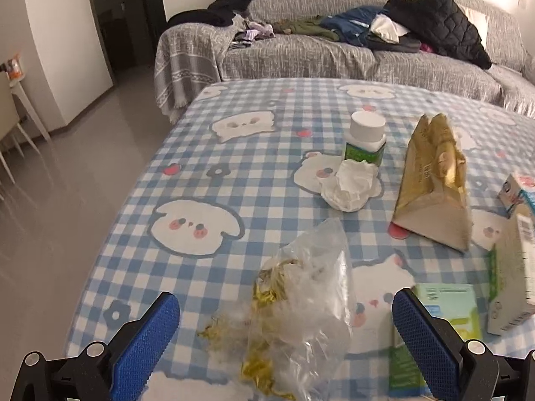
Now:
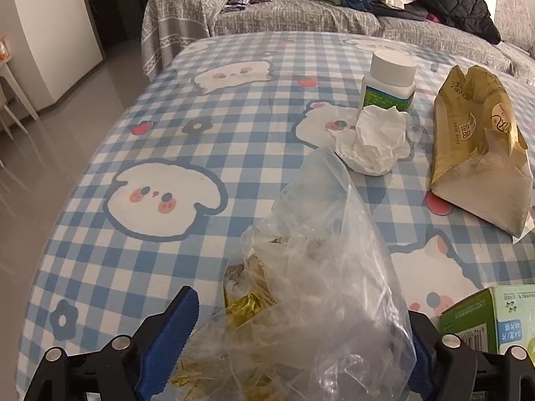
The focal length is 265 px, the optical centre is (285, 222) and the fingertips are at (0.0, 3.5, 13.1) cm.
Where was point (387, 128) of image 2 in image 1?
[358, 177]
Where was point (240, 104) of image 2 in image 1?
[251, 153]
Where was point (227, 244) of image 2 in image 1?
[245, 260]
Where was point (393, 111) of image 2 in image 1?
[363, 164]
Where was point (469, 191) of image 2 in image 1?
[422, 221]
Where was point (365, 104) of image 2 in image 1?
[345, 157]
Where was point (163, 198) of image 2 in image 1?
[196, 227]
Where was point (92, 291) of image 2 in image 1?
[143, 293]
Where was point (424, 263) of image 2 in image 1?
[383, 273]
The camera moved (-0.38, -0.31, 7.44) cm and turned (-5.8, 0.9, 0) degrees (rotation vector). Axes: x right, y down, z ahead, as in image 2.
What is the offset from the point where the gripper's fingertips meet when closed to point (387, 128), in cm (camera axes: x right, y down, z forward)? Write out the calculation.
Same point in image 1: (358, 177)
Lens distortion: too large to triangulate
Depth by eye: about 16.2 cm
Right of the camera: about 6.9 cm
Down from the camera: about -6.4 cm
From the fingertips = (right, down, depth) - fingertips = (6.9, -6.4, 16.2) - (0.0, 3.5, 13.1) = (6.9, -9.9, 3.1) cm
Between the fingers? no
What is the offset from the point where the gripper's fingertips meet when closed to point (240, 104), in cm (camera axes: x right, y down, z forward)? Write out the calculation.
Same point in image 1: (251, 153)
Lens distortion: too large to triangulate
Depth by eye: about 24.3 cm
Right of the camera: about -4.4 cm
Down from the camera: about -11.9 cm
From the fingertips = (right, down, depth) - fingertips = (-4.4, -11.9, 24.3) - (0.0, 3.5, 13.1) = (-4.4, -15.4, 11.2) cm
Between the fingers? no
